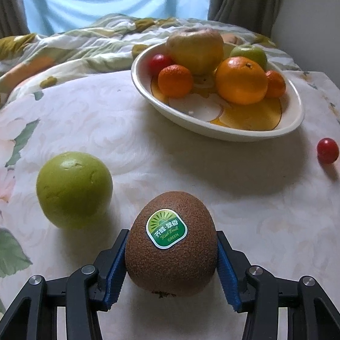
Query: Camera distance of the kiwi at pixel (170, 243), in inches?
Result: Approximately 3.3 in.
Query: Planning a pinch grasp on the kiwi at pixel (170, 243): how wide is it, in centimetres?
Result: Something like 4.8 cm.
